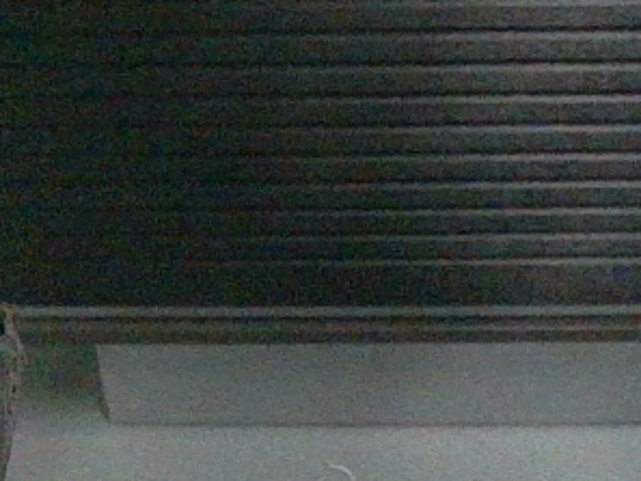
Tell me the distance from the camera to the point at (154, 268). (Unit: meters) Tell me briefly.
Roughly 0.645 meters.
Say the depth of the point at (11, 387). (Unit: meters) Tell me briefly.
About 0.100 meters.
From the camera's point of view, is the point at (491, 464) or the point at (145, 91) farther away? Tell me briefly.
The point at (491, 464) is further away.
